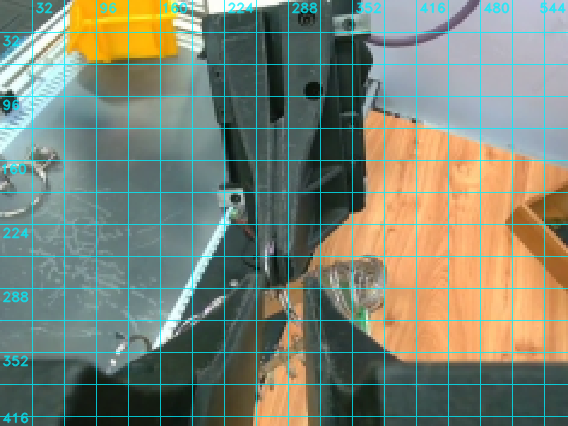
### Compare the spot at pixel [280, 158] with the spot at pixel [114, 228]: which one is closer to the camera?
The spot at pixel [280, 158].

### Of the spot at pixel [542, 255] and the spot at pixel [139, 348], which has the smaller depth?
The spot at pixel [139, 348].

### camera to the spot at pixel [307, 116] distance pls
Approx. 18.4 cm.

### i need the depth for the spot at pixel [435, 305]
Approx. 55.3 cm.

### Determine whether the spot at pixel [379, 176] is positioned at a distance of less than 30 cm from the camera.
No.

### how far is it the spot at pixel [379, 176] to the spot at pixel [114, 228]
Approx. 37.6 cm.

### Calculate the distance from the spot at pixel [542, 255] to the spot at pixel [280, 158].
Approx. 54.5 cm.

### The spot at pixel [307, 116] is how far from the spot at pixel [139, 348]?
Approx. 41.3 cm.

